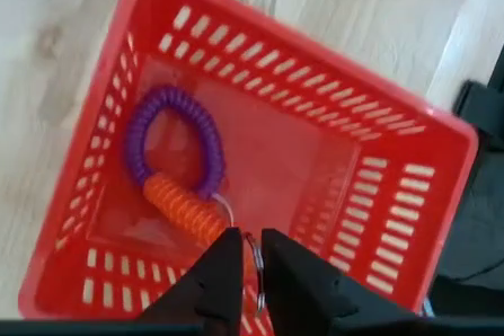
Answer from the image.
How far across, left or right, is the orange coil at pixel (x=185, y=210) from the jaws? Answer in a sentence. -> The left/right displacement of the orange coil at pixel (x=185, y=210) relative to the tool tip is 2.4 centimetres to the left.
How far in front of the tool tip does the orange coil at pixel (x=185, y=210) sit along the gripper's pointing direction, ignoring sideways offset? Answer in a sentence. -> The along-axis distance from the fingertips to the orange coil at pixel (x=185, y=210) works out to 3.5 centimetres.
